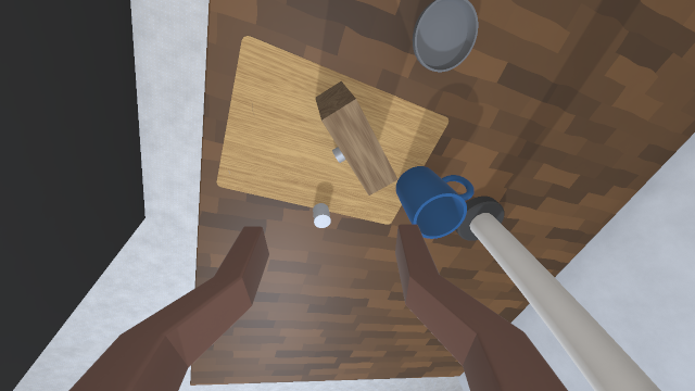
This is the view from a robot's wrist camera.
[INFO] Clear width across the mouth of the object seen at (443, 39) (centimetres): 7.3
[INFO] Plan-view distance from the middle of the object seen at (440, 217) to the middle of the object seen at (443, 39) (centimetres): 21.3
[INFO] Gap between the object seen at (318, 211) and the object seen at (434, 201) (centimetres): 11.2
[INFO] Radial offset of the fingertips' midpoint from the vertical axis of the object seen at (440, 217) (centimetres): 21.7
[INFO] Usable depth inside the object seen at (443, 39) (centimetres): 1.4
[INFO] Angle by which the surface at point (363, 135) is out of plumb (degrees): 90
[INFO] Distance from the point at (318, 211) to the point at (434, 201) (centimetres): 18.8
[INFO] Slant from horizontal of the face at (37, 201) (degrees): 90
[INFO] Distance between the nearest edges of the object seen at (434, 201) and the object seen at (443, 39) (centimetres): 13.8
